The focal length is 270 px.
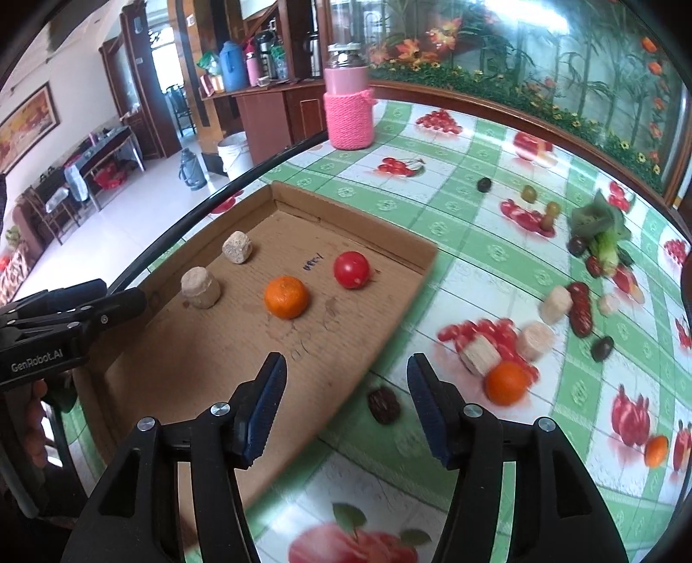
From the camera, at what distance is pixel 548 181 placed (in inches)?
12.83

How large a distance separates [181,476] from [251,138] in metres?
1.75

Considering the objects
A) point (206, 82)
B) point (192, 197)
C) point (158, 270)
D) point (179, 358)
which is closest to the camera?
point (179, 358)

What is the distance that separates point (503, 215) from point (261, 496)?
371 mm

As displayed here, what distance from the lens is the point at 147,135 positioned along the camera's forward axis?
238.5 cm

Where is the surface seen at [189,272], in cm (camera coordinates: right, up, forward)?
(-13.6, 1.5, 20.7)

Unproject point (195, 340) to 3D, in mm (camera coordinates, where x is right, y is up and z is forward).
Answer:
(-125, -43, 198)

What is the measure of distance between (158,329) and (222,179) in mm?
2121

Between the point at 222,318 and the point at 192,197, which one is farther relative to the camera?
the point at 192,197

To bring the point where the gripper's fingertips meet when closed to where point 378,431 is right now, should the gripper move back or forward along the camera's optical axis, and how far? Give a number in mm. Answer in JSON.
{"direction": "forward", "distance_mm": 26}

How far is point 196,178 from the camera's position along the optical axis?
1788mm

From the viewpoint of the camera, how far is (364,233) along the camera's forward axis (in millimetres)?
238

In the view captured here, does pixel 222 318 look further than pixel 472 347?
Yes

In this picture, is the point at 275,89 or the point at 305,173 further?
the point at 275,89

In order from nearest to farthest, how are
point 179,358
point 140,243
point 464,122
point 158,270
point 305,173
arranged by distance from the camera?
point 179,358
point 158,270
point 305,173
point 464,122
point 140,243

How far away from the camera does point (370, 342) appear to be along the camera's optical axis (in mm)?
192

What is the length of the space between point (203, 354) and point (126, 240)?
2.20m

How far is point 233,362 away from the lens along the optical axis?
18.5 centimetres

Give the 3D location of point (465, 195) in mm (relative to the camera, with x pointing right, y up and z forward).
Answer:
(158, 121, 306)

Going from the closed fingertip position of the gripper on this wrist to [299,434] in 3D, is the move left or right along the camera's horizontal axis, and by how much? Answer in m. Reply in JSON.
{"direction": "left", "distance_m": 0.030}

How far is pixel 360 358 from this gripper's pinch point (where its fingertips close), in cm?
5.8

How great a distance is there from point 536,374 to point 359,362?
0.14 meters

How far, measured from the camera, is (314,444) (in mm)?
151

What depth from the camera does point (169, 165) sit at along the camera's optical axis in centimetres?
239.2

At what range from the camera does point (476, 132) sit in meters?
0.38

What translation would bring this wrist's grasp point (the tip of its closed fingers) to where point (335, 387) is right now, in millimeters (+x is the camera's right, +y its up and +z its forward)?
(-7, -30, 44)

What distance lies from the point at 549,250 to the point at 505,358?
16.7 cm
